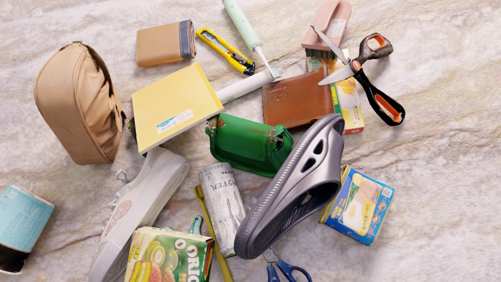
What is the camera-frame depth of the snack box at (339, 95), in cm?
63.8
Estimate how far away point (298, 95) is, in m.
0.605
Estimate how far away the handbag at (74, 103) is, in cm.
59.1
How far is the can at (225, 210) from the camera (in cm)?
58.2
